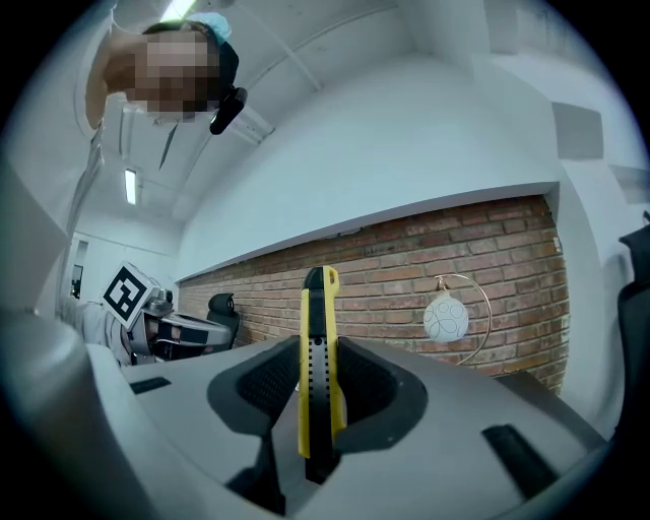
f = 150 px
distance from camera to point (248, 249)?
Approximately 99.3 centimetres
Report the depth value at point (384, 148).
Approximately 57.1 centimetres
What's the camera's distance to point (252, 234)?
Approximately 100.0 centimetres
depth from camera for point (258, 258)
Approximately 114.1 centimetres
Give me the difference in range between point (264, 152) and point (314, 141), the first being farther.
Approximately 38.0 centimetres
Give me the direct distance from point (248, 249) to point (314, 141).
Approximately 85.1 centimetres
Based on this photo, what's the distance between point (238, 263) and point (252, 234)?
Approximately 47.7 centimetres
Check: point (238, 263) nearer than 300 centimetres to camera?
Yep
